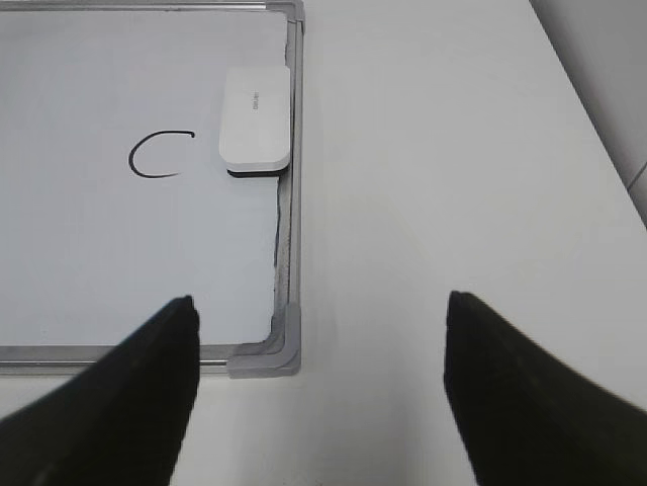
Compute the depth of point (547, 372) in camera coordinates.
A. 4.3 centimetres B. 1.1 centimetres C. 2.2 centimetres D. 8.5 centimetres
D
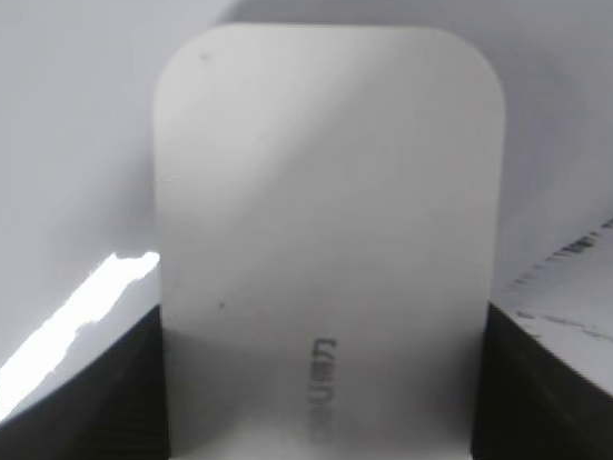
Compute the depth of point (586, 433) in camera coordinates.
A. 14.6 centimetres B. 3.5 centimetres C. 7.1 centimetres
C
